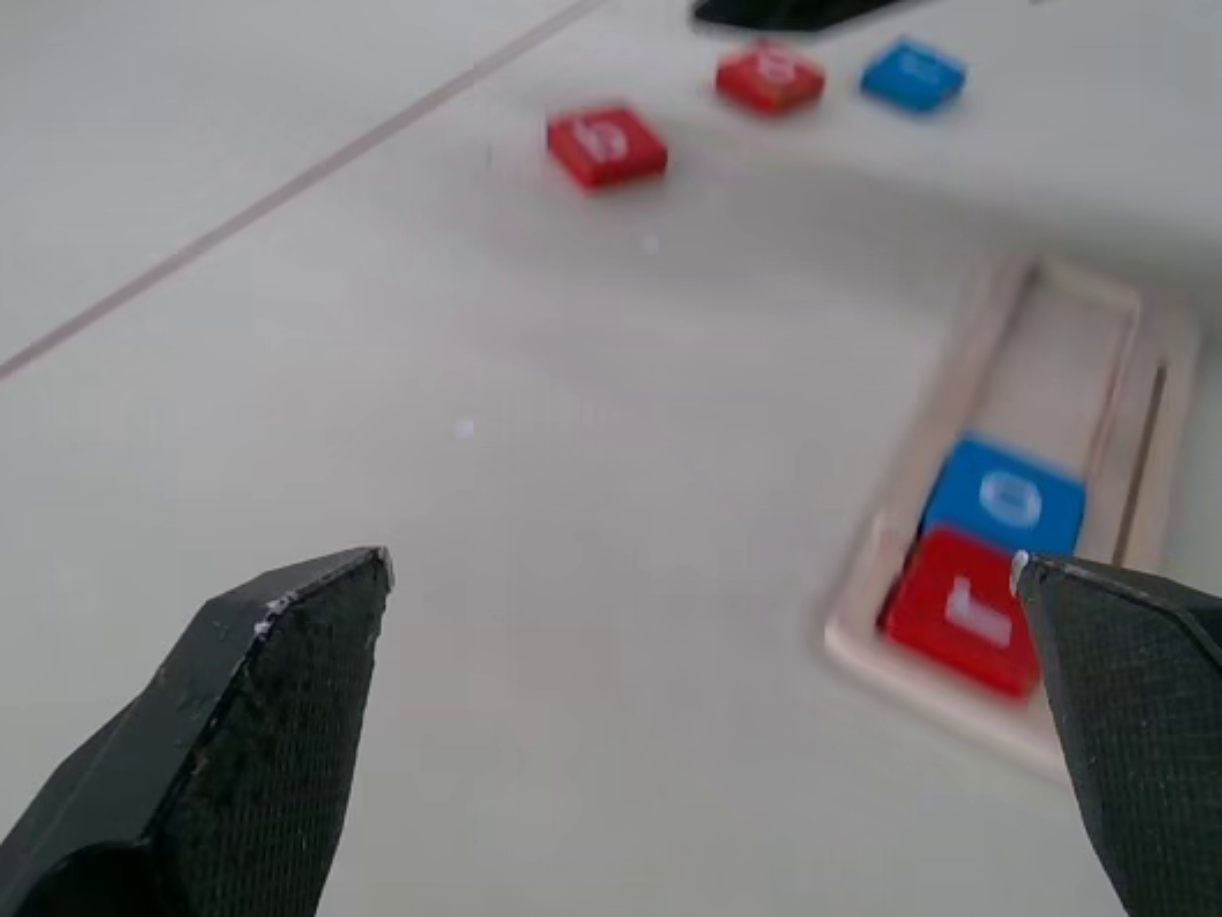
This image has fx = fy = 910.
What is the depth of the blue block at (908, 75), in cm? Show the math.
Physical size: about 3.4 cm
Edge pixels: (874, 62), (958, 95)
Size in pixels = sqrt((958 - 874)^2 + (95 - 62)^2) = 90 px
Distance = focal length * physical size / size in pixels = 910 * 3.4 / 90 = 34.4 cm
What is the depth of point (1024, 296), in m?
0.267
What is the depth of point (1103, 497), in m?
0.216
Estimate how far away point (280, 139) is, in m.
0.281
